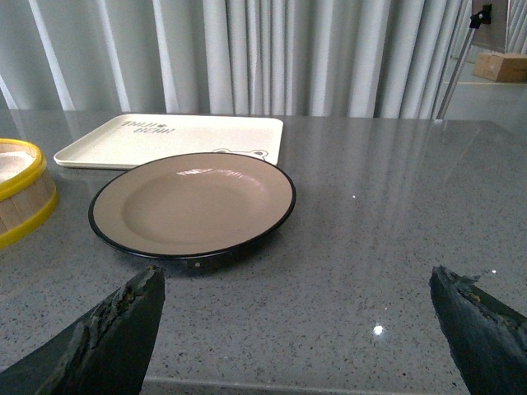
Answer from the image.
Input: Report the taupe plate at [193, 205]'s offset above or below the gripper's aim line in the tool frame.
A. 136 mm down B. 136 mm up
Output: A
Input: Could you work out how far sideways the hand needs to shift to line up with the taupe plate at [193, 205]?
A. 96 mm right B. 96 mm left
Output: B
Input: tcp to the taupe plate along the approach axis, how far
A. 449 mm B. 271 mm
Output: B
